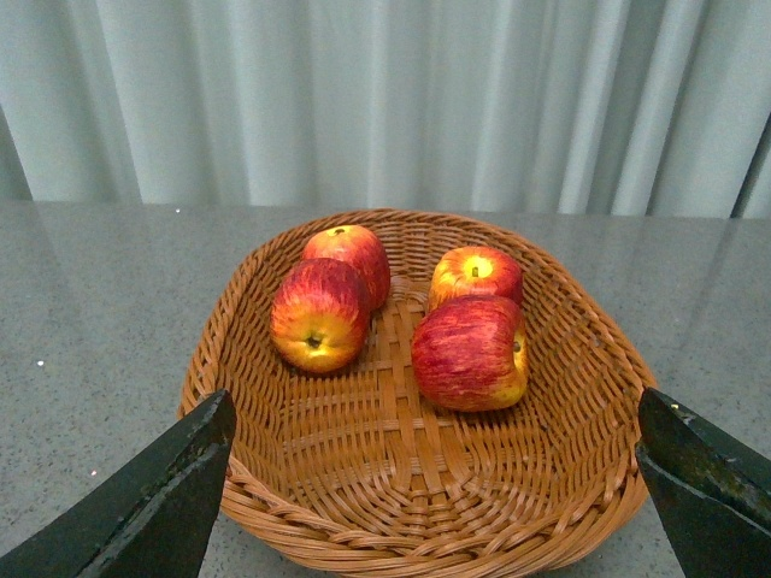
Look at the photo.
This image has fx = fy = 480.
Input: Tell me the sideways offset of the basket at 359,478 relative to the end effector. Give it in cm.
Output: Left: 2.2 cm
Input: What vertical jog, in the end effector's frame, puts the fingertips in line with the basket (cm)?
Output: Down: 13.8 cm
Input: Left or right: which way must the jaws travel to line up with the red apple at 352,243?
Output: Left
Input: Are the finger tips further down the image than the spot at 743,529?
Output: No
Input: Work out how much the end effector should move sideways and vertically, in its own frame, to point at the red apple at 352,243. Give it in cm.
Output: Left: 3.3 cm; down: 7.6 cm
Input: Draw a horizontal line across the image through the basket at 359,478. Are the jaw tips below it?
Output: No
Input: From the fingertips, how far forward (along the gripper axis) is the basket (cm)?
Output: 9.2 cm
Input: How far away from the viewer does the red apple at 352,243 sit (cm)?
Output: 35.6 cm
